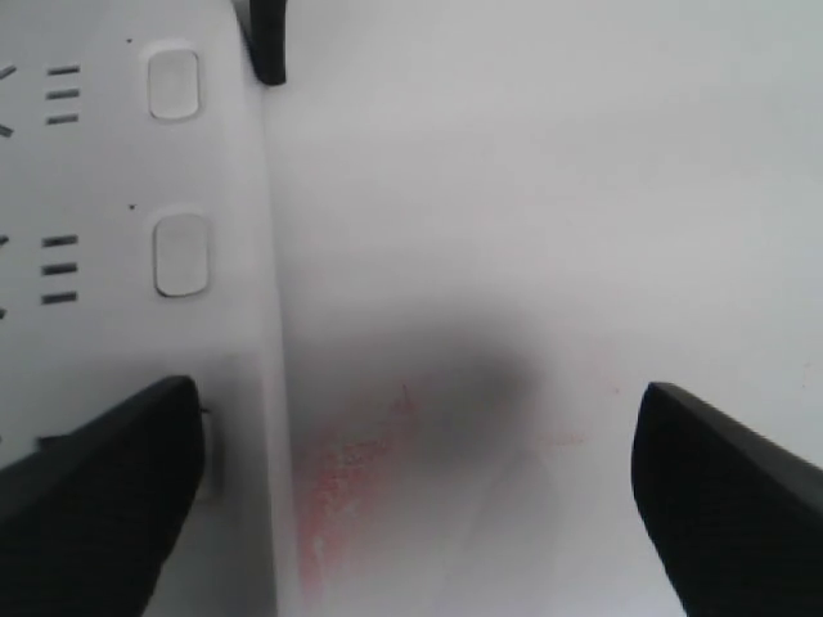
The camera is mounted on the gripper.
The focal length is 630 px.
In the end effector's frame, where vertically is the switch at <181, 234> compared with the gripper's line of pointing? Report lengths in millimetres. Use signs: + is down.
Answer:
-37
how far do I still have to push forward to be even with the switch at <181, 234>
Report lengths in millimetres.
Answer:
26
Relative to my gripper, is the switch at <181, 234> on the left or the right?
Answer:
left
